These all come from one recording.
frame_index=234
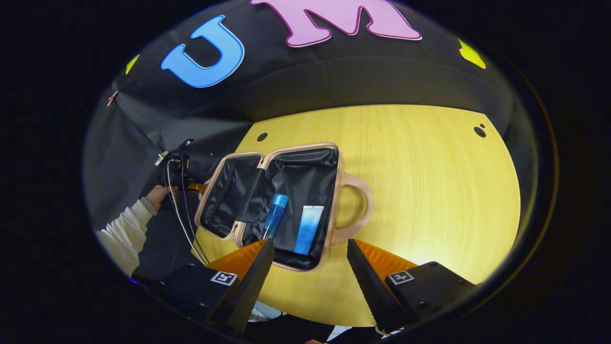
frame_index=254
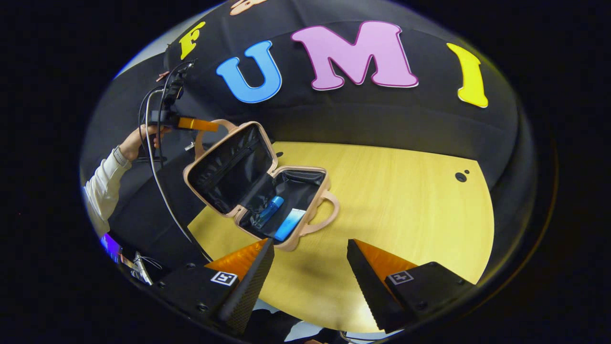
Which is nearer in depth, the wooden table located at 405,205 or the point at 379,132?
wooden table located at 405,205
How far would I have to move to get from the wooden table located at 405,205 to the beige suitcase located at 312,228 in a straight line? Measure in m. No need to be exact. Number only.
0.28
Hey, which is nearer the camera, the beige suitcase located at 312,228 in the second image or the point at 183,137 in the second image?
beige suitcase located at 312,228 in the second image
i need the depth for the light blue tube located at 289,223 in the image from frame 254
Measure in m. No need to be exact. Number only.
0.43
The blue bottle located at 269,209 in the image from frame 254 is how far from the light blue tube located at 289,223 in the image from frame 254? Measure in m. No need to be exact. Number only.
0.10
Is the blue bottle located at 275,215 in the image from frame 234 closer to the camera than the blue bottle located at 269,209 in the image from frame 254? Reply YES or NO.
YES.
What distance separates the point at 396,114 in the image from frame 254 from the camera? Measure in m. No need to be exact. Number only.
0.42
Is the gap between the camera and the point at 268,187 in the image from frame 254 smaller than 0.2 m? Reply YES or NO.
NO.
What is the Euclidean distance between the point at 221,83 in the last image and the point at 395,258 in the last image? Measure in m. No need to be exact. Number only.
0.80
